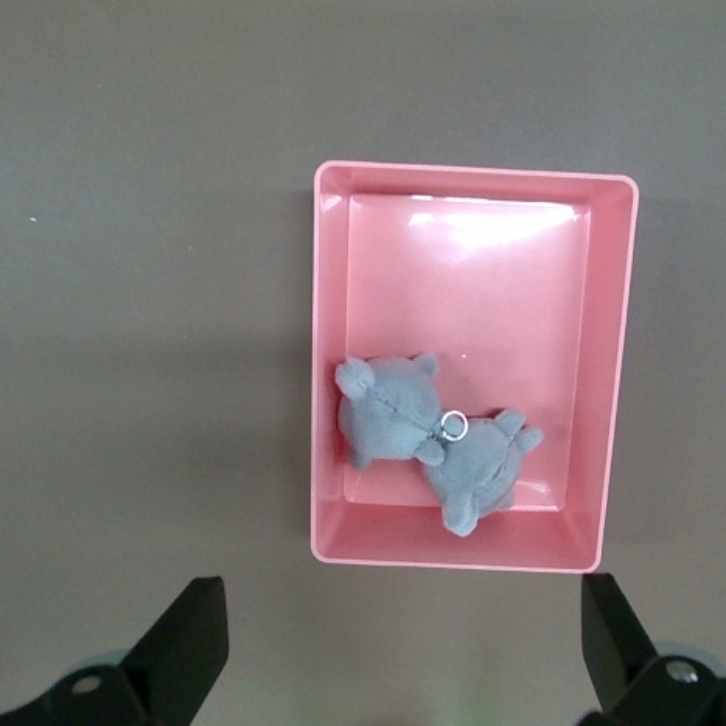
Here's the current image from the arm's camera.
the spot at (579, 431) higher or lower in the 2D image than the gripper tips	higher
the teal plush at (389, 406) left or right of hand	left
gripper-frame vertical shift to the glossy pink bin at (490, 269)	10.2 cm up
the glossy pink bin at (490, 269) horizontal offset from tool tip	5.7 cm to the right
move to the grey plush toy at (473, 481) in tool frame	3.9 cm to the right / 7.8 cm down / 34.3 cm forward
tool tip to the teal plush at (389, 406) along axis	34.0 cm
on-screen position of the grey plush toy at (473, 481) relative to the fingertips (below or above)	above
